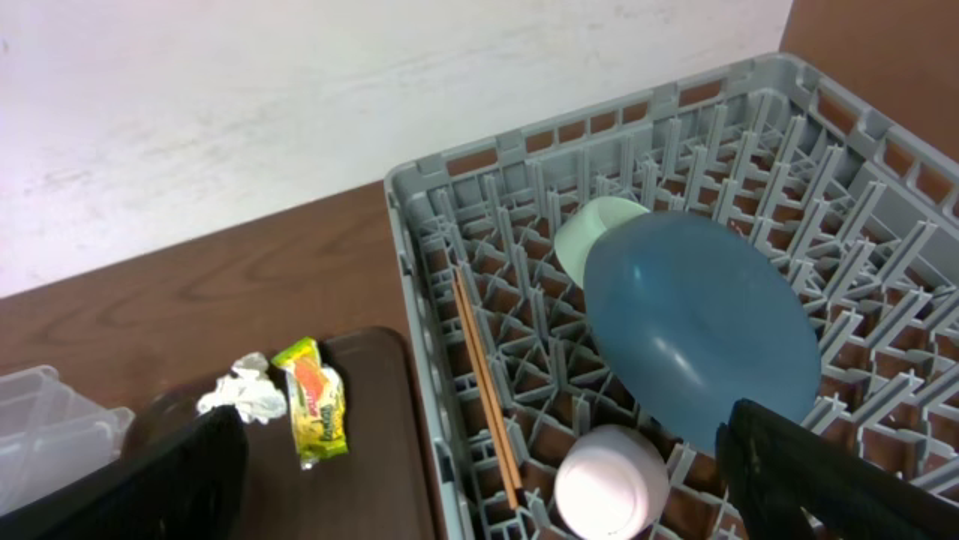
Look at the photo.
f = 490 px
- lateral delta fingertips to the yellow wrapper
In mm, please. Use signs: + is right.
= -162
- In the direction the gripper is pointing, how far off is the wooden chopstick at (474,347) in mm?
= 323
- How far is it, along the gripper's heading, from the fingertips to the yellow wrapper in mm?
= 321
